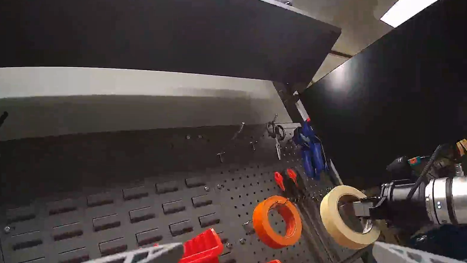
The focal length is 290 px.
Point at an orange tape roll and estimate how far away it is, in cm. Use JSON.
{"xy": [259, 219], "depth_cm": 63.5}
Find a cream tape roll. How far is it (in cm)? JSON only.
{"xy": [327, 215], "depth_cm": 48.5}
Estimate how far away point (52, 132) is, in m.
0.66
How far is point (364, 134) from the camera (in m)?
0.81
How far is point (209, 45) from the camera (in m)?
0.77
